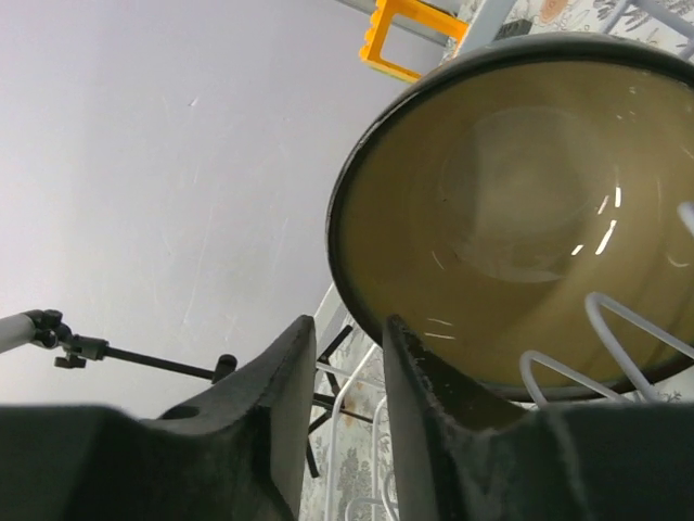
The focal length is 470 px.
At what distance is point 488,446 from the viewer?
1.71 inches

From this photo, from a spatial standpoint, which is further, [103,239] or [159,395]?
[159,395]

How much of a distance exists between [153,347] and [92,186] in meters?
0.24

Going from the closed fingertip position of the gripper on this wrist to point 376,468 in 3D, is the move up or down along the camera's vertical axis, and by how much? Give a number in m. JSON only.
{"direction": "down", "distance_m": 0.160}

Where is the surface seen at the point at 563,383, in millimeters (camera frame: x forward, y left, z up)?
(162, -75, -43)

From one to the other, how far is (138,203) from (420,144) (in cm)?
58.0

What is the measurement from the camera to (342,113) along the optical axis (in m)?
0.63

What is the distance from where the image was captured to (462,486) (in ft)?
0.17

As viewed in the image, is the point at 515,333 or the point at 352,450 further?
the point at 352,450

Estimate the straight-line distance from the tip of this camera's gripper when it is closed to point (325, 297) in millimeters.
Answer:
554

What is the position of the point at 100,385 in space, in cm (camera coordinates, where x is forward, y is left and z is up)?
(70.1, 37.1, -18.8)

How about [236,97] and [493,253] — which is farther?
[236,97]

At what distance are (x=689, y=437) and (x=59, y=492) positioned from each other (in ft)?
0.14

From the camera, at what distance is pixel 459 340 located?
16.7 centimetres

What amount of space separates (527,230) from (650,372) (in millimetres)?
61

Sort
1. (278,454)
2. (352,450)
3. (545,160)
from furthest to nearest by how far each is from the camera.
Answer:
(352,450) → (545,160) → (278,454)

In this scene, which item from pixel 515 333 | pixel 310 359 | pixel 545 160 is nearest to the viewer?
pixel 310 359

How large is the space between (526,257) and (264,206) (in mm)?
527

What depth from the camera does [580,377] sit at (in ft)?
0.51

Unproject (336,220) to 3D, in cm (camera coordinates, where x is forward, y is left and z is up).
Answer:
(14.2, 0.3, 1.2)

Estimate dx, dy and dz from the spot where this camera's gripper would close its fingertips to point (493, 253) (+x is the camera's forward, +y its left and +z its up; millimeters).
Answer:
(16, -51, 23)

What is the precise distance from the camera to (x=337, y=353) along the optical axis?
646mm

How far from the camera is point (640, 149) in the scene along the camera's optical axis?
0.13m

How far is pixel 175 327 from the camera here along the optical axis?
0.69m

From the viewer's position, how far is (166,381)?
71.3 cm

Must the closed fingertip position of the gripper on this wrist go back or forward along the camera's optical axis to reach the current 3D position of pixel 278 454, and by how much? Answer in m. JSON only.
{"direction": "back", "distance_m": 0.073}
